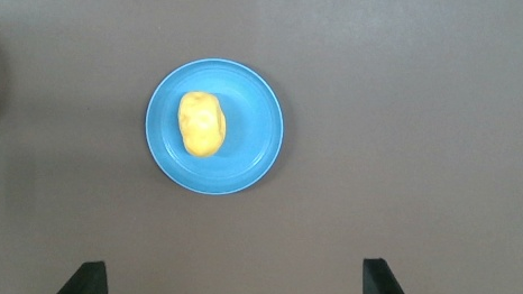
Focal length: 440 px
### Whether the yellow potato is to the gripper's right.
No.

### How far forward must the end effector still travel before its fingertips draw level with the yellow potato?
That'd be 42.6 cm.

